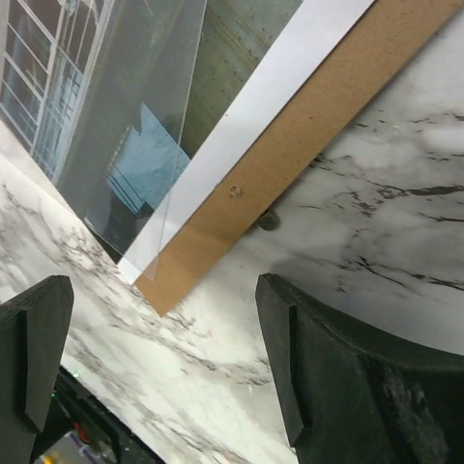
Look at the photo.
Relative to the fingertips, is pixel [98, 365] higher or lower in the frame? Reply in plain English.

In the frame, pixel [98, 365] appears lower than the fingertips.

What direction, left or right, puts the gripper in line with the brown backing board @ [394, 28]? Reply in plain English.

Easy: right.

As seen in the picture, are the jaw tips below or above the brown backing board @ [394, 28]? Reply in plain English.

The jaw tips appear below the brown backing board @ [394, 28] in the picture.

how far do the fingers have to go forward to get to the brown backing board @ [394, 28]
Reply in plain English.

Estimated 0.9 centimetres.

